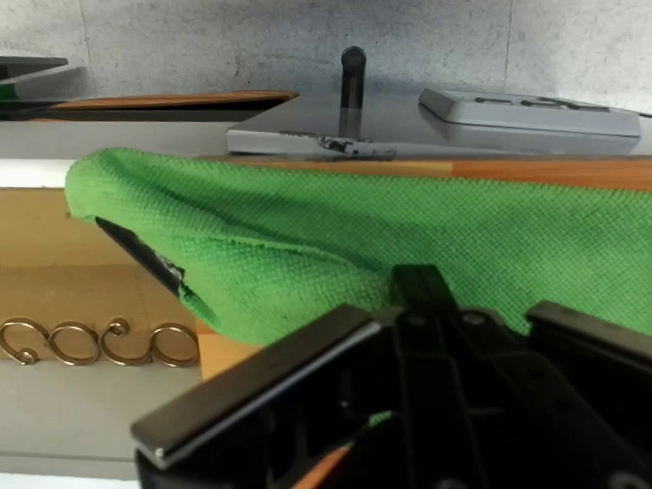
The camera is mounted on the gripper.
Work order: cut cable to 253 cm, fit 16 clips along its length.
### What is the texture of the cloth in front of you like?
It has a fine, bumpy woven texture.

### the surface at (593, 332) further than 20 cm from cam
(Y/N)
N.

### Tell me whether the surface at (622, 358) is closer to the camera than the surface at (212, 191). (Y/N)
Y.

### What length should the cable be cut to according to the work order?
The cable should be cut to 253 cm.

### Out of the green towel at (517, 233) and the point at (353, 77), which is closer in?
The green towel.

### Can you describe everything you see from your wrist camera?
A green cloth is draped over a wooden surface, with my dark gripper reaching over it from the bottom of the view. To the left there is a row of curled metal pieces against a tan and grey background. Near the top are a grey surface with a flat grey device on it, a short dark post and a pale speckled area.

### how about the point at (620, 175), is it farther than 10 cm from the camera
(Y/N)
Y.

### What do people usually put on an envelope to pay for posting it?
A postage stamp

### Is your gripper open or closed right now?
My gripper looks open, with its two fingers spread apart.

